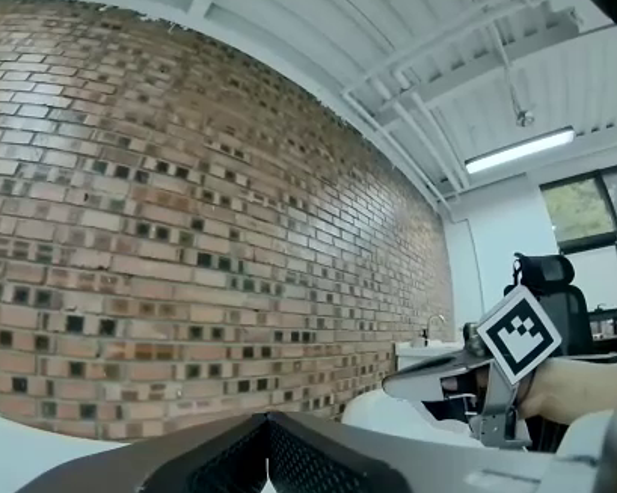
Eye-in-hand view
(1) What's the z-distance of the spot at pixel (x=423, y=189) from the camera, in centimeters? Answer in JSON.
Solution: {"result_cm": 275.4}
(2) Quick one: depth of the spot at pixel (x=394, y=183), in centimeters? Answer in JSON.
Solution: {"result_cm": 206.8}
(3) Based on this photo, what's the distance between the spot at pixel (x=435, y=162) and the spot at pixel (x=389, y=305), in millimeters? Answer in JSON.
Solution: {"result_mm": 2097}
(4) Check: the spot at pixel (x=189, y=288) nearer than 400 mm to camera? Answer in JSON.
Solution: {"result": false}
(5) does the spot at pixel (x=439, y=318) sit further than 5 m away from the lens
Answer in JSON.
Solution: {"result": false}
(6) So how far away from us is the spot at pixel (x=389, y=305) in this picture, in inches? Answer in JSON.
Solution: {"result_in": 56.9}
